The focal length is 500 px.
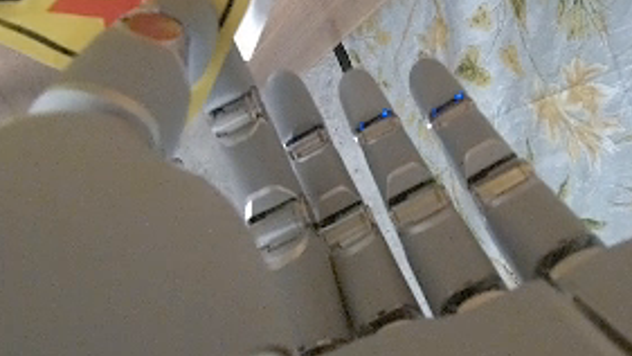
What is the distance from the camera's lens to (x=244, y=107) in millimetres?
139

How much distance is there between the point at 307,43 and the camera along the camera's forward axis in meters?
0.695

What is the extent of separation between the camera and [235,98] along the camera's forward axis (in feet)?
0.457

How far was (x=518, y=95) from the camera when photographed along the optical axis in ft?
1.780

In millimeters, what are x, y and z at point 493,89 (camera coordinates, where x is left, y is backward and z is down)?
(-204, -570, -93)

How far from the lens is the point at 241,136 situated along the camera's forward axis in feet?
0.452

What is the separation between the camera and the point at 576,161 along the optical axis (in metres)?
0.500

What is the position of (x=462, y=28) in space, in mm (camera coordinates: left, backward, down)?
(-170, -582, -158)

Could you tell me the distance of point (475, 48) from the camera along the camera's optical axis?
22.60 inches

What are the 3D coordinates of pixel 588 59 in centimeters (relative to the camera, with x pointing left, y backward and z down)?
(-24.8, -45.0, -9.8)

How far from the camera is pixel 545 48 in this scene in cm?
48.9

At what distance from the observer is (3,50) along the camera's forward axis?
1.215 ft
